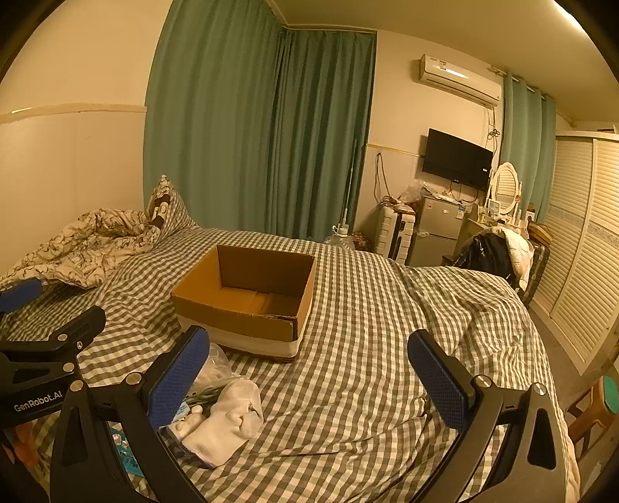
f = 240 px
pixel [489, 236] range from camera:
1.087 m
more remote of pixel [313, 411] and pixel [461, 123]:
Pixel [461, 123]
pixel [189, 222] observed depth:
0.886 m
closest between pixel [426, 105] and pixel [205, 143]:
Pixel [205, 143]
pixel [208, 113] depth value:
1.092 m
